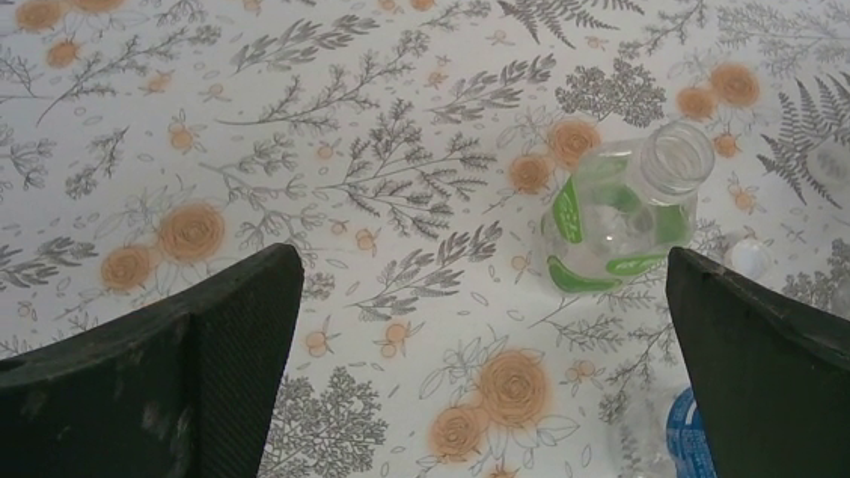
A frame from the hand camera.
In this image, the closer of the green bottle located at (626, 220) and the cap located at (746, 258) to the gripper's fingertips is the green bottle.
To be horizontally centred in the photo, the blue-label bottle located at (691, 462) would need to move left.
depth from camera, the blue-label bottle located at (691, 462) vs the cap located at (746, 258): closer
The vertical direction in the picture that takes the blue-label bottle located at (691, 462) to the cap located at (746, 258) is up.
